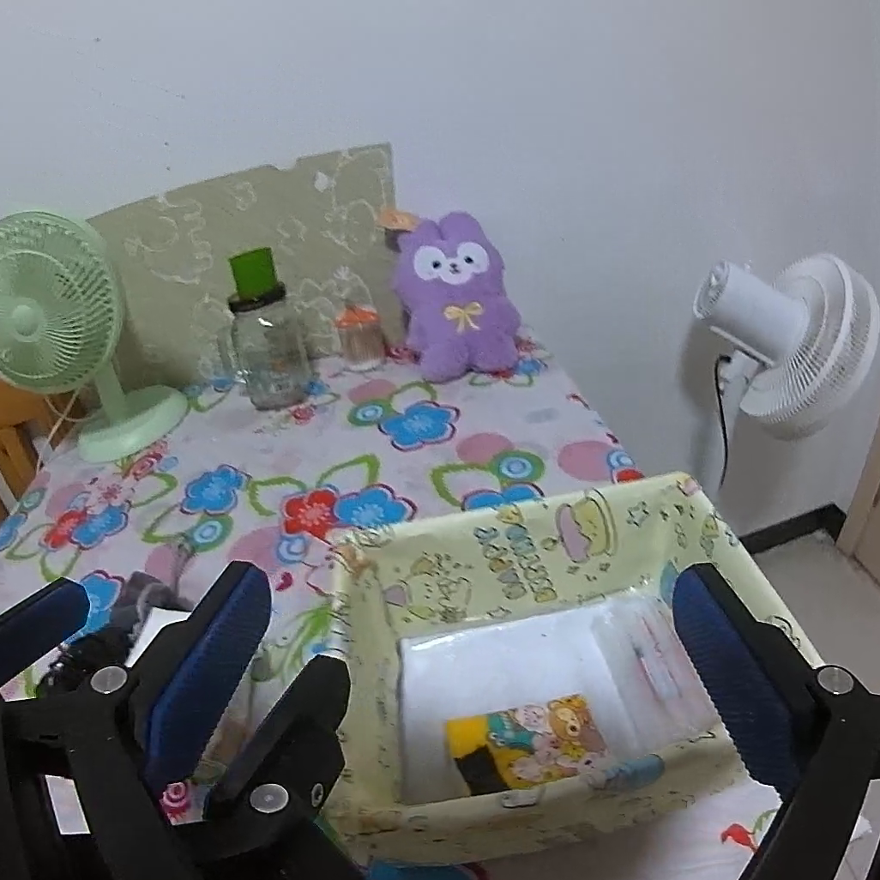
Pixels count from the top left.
> will need to grip the purple plush, how wide is it
[A] 25 centimetres
[B] 12 centimetres
[C] 6 centimetres
B
